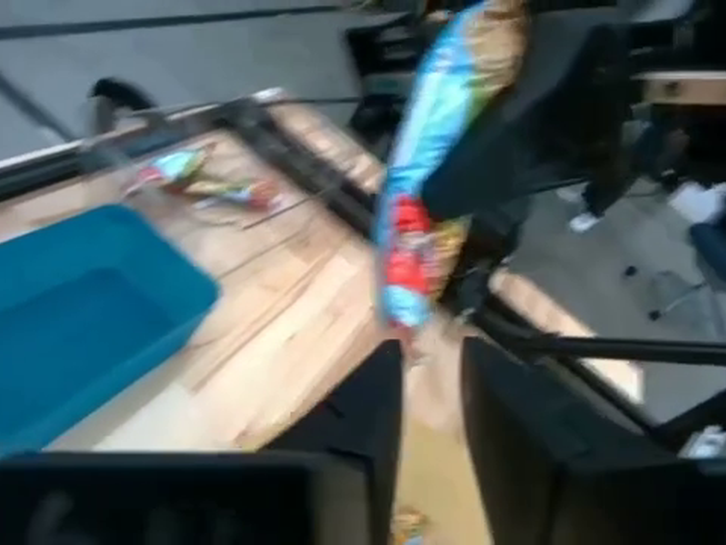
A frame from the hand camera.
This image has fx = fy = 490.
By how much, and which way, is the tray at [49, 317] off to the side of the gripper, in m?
It comes to 0.286 metres to the left.
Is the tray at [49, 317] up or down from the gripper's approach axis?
Move the gripper down.
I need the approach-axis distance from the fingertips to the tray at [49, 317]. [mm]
Approx. 259 millimetres.
